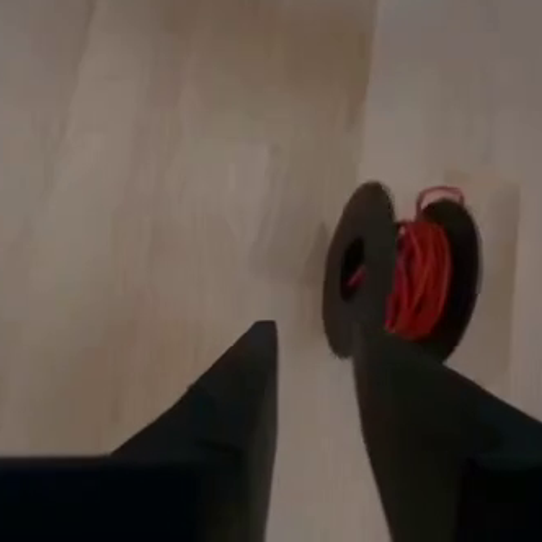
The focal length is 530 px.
Taken left-right from the claw, the small black spool at x=364, y=234 is located 0.027 m to the right.
